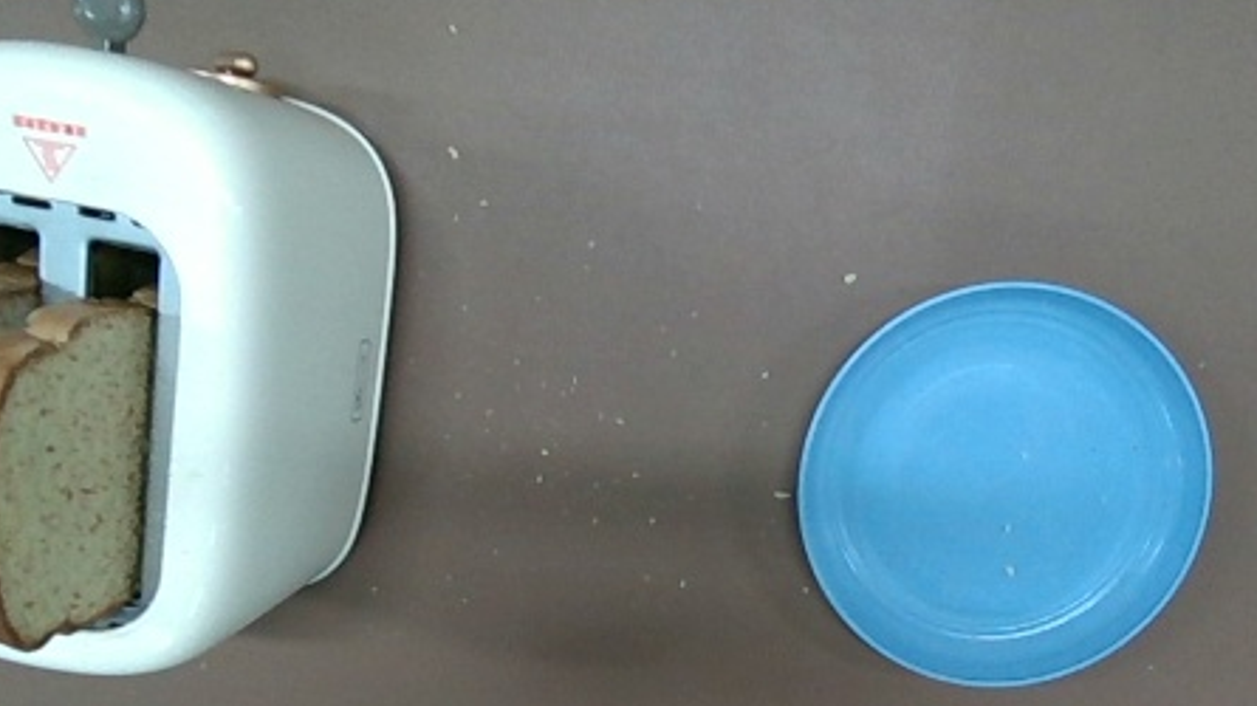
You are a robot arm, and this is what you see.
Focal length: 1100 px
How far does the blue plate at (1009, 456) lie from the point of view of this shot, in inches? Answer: The camera is 21.2 inches from the blue plate at (1009, 456).
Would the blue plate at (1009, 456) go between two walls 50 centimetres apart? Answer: Yep.
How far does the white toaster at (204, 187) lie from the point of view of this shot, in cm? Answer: That's 36.4 centimetres.
